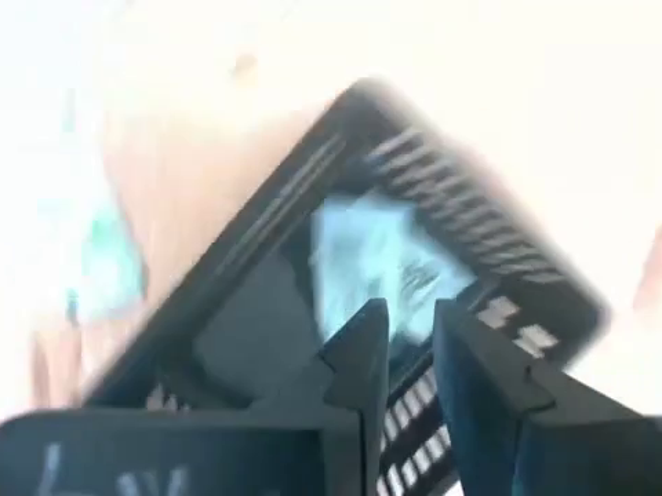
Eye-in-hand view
depth from camera for the spot at pixel (571, 270)
Answer in meters. Number only.

0.20

please estimate depth for the pale sachet near (367, 269)
Answer in meters. Number only.

0.19

What is the true 3D distance from the spot at pixel (235, 397) to the spot at pixel (373, 265)? Answer in meters. Number only.

0.08

distance camera the spot at pixel (290, 292)
Answer in meters. Number only.

0.19

Depth of the spot at pixel (235, 397) from the viewer? Answer in meters. Number only.

0.20

the spot at pixel (404, 116) further than 0.1 metres from cam

Yes

